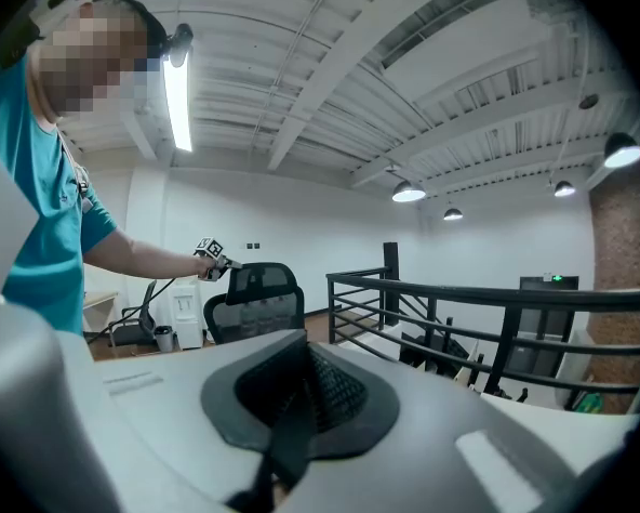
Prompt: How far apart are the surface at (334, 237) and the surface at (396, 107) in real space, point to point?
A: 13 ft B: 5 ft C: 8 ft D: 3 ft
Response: C

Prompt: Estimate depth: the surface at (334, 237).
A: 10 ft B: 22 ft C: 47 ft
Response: A

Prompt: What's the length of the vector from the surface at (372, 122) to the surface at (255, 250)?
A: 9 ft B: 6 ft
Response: A

